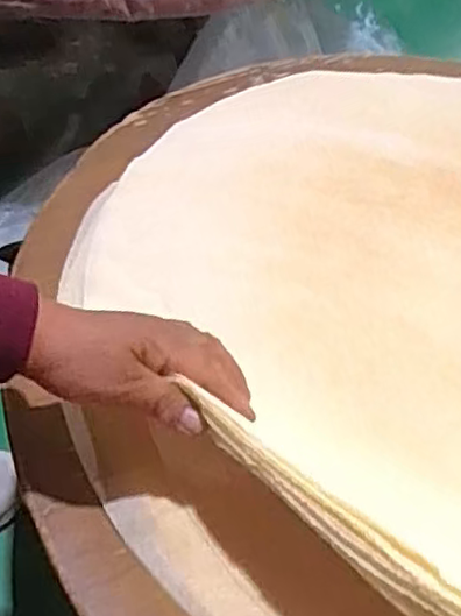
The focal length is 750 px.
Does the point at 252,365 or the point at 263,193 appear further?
the point at 263,193

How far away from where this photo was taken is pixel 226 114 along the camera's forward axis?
721 millimetres

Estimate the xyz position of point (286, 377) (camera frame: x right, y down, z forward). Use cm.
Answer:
(3.9, 4.8, 53.6)

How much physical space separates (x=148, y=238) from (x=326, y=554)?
275 mm

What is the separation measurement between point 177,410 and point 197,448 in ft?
0.20

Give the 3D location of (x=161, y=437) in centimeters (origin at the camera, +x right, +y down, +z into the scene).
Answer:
(-4.6, 8.4, 50.6)

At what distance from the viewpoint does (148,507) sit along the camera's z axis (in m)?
0.50

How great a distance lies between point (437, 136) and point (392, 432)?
33.0 centimetres

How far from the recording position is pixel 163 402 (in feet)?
1.47

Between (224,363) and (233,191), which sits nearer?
(224,363)

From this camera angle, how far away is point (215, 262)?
588mm

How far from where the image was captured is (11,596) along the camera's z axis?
2.594ft

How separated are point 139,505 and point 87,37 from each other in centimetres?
106.5

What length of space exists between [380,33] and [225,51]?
0.35m

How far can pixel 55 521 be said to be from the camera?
49.2 cm

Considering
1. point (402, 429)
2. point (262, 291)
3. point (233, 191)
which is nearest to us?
point (402, 429)

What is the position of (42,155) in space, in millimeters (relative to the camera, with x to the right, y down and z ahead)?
(-313, -253, 1218)

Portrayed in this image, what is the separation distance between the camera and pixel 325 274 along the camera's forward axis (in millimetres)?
596

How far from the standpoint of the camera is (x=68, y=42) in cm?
134.9

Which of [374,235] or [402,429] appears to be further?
[374,235]

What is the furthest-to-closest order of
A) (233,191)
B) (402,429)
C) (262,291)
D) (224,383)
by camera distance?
(233,191) > (262,291) > (402,429) > (224,383)

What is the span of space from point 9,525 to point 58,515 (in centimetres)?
36.3

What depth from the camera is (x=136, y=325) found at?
0.46 meters
